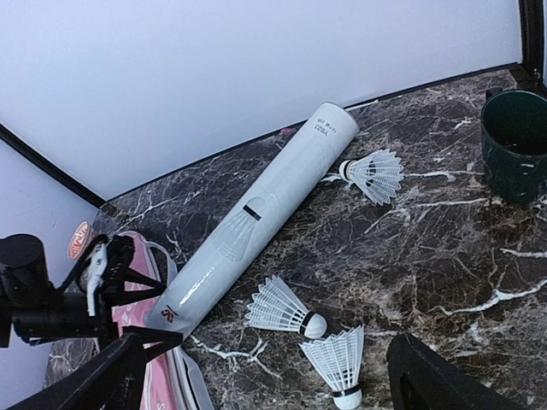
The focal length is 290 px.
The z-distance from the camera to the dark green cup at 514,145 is 25.0 centimeters.
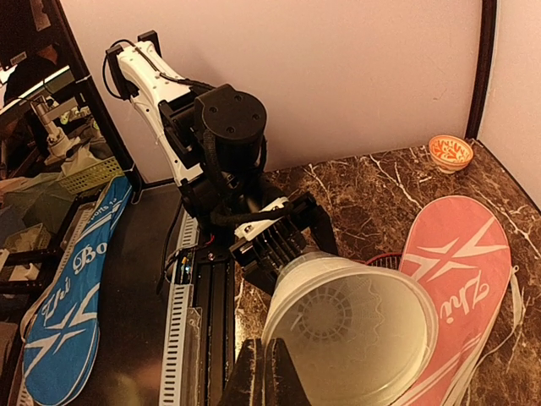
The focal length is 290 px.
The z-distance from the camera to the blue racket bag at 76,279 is 52.8 centimeters.
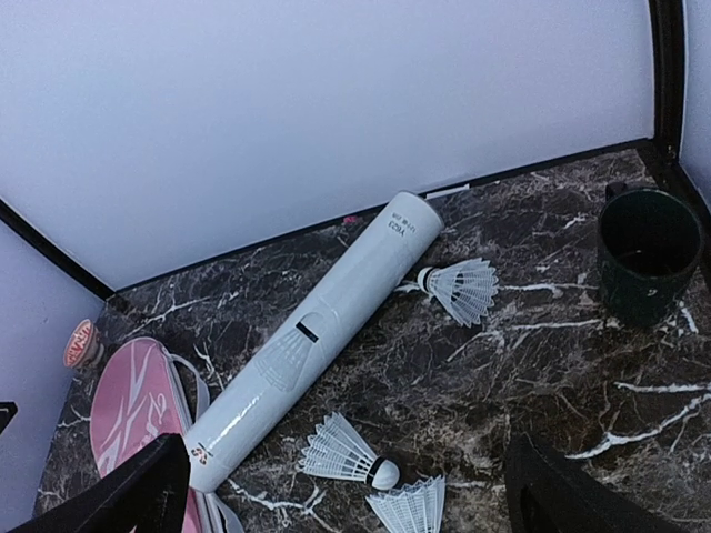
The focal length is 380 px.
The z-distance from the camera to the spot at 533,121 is 39.8 centimeters.
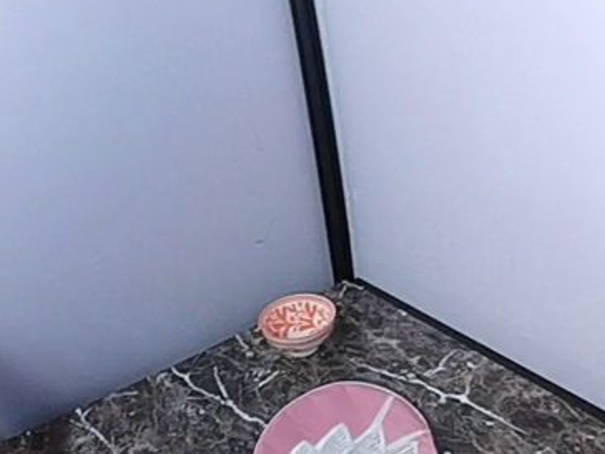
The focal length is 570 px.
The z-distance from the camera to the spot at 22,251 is 72.7 centimeters.
